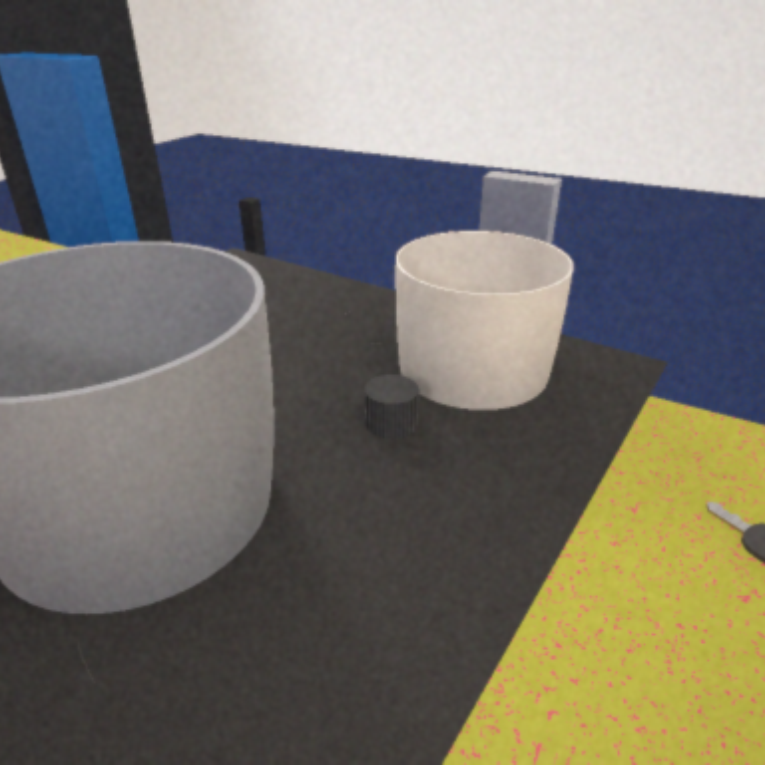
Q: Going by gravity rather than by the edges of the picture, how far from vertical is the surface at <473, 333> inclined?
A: 1 deg
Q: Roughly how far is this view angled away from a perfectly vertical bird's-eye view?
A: 58 deg
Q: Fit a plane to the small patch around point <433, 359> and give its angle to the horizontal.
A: 87 deg
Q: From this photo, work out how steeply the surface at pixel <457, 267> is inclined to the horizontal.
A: 89 deg
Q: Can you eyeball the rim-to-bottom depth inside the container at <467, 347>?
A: 7.1 centimetres
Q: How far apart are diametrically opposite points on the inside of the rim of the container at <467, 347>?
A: 9.8 centimetres
